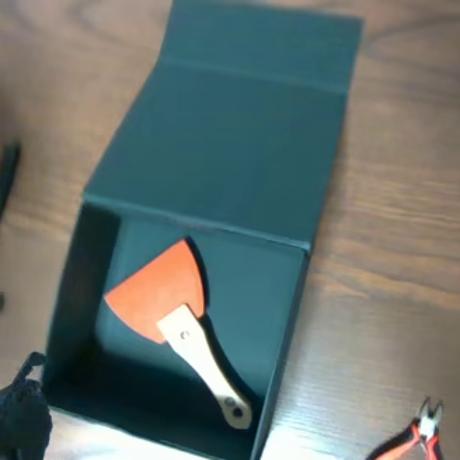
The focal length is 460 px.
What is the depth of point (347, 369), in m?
0.43
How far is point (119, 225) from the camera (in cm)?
46.3
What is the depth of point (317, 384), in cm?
43.2
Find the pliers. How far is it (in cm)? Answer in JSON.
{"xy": [421, 432], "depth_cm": 41.3}
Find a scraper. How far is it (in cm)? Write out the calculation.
Pixel: (156, 300)
Edge pixels: (143, 268), (252, 416)
Apparent size = √((252 − 143)² + (416 − 268)²) = 184 px
Actual size ≈ 17.4 cm
Distance = focal length × actual size ÷ apparent size = 460 × 17.4 ÷ 184 = 43.5 cm
